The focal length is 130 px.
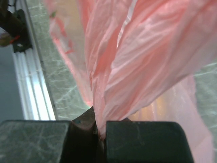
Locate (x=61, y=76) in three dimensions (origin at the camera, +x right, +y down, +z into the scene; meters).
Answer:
(-0.152, -0.013, 0.408)

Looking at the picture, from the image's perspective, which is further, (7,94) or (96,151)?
(7,94)

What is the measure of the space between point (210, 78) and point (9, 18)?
62.6 cm

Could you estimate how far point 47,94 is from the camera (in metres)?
0.399

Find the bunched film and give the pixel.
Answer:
[135, 50]

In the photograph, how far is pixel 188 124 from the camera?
0.973ft

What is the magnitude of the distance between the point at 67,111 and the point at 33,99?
0.122 meters

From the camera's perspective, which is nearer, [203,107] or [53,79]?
[203,107]

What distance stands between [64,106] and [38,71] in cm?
15.7

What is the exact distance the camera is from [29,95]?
409 millimetres

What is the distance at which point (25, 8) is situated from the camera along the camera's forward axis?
541 millimetres

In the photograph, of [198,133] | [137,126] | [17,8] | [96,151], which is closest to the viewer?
[137,126]

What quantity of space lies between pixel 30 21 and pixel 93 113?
57.7 cm

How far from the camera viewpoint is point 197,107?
1.014 feet

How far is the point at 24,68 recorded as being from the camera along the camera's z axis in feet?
1.458

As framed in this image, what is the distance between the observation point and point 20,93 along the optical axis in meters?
0.417

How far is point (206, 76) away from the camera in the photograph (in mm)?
326

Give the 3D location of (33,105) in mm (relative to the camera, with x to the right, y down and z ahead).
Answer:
(-232, 76, 395)
